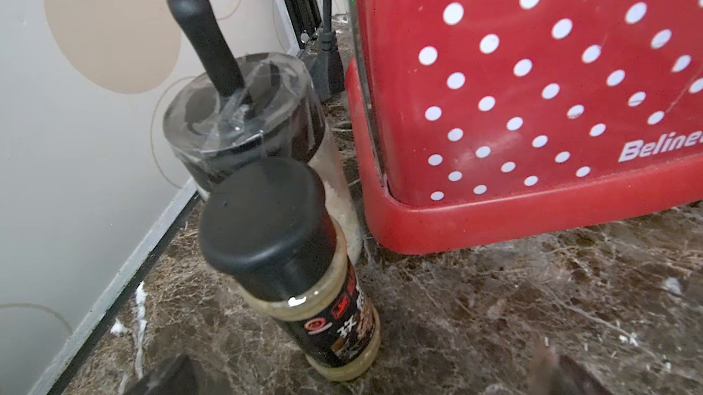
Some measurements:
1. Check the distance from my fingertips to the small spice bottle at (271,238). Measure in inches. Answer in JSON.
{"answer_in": 1.7}
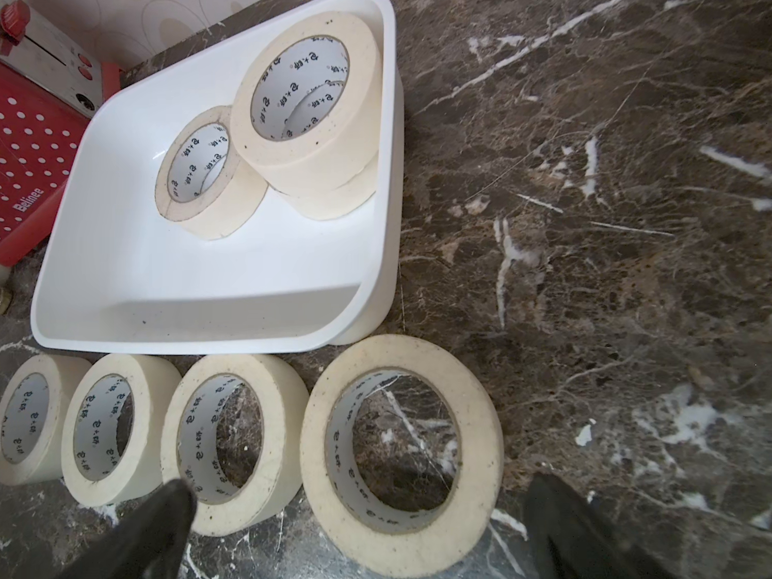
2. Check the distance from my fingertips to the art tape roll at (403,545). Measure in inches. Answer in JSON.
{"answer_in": 4.3}
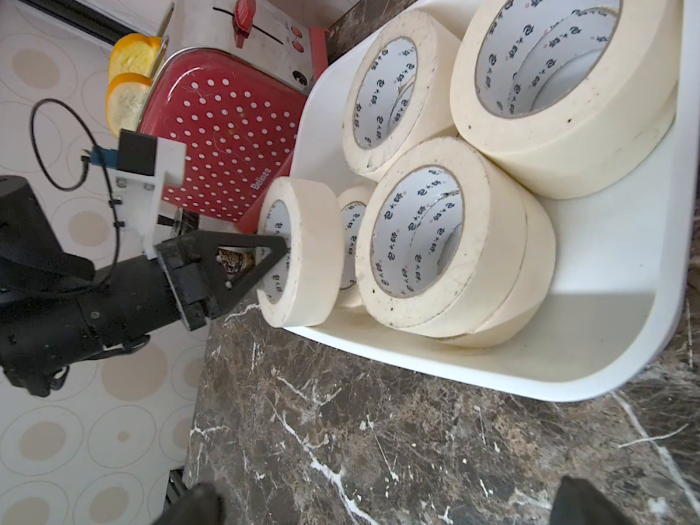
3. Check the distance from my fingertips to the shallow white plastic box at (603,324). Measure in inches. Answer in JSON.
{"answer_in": 7.2}
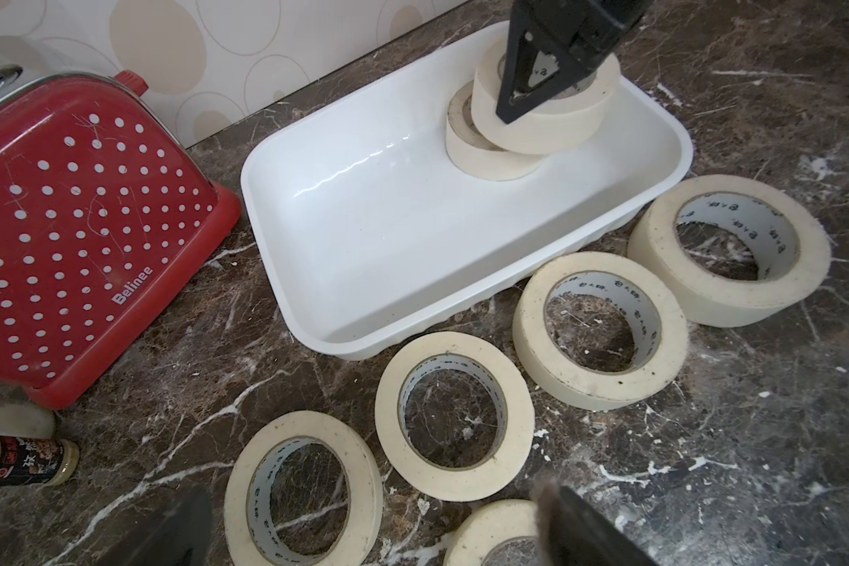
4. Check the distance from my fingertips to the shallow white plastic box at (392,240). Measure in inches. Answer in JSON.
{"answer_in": 11.6}
